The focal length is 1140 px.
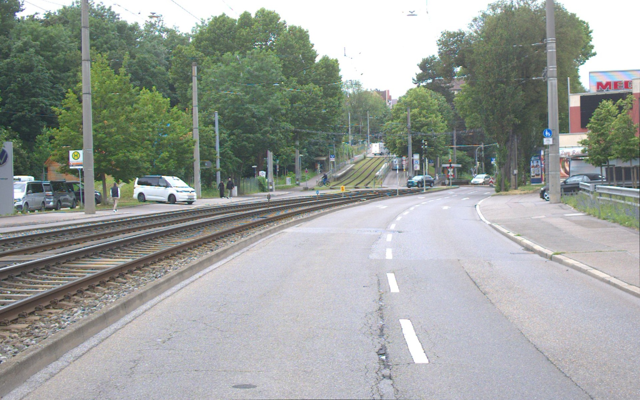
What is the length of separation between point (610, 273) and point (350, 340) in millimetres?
7742

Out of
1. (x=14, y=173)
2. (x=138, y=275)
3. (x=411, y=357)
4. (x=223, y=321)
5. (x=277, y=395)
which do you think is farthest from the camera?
(x=14, y=173)

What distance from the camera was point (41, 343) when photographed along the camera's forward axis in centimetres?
997

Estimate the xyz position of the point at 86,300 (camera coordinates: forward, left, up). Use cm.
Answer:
(1424, 289, -129)

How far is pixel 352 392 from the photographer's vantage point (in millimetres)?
8268

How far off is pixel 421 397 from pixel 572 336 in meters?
3.62

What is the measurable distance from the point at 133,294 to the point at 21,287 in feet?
9.73

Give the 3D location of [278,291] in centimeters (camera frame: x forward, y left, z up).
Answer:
(1534, 52, -127)

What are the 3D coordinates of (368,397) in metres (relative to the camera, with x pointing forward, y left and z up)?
(8.10, -0.36, -1.42)

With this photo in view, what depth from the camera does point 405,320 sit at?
12596 mm

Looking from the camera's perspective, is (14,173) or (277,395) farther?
(14,173)

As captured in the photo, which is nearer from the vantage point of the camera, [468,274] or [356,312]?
[356,312]

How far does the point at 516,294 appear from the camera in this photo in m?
15.3

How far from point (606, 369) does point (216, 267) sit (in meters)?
10.1

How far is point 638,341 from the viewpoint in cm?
1099

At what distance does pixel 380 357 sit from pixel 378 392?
4.88 feet

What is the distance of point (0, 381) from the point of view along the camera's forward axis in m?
7.65

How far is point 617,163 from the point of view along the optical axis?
5736 cm

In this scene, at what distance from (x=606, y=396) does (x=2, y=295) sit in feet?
30.2

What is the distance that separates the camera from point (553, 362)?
9801 millimetres

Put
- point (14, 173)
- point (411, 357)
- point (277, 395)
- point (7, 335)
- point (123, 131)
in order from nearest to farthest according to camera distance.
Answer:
point (277, 395) → point (411, 357) → point (7, 335) → point (14, 173) → point (123, 131)

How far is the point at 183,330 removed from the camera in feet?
37.3

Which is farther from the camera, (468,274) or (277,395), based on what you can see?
(468,274)
